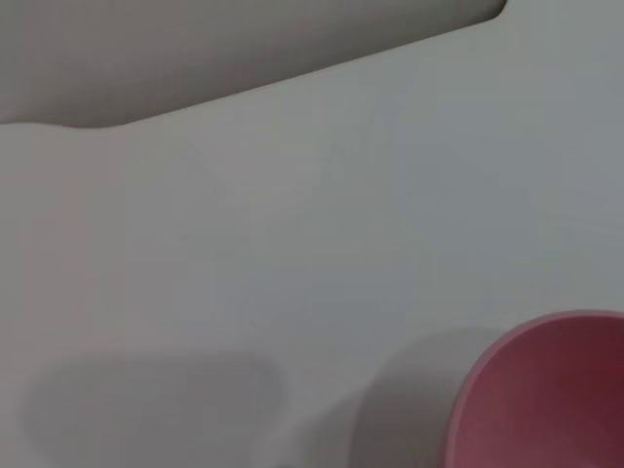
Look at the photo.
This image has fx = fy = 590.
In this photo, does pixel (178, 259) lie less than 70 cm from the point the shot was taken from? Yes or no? Yes
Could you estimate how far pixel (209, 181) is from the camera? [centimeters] 32.7 cm from the camera.
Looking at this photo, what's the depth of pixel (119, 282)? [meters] I'd say 0.284 m.
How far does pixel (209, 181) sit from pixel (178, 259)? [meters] I'd say 0.053 m.
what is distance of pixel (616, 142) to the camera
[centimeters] Close to 39.2 cm.
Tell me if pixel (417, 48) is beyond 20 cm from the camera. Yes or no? Yes
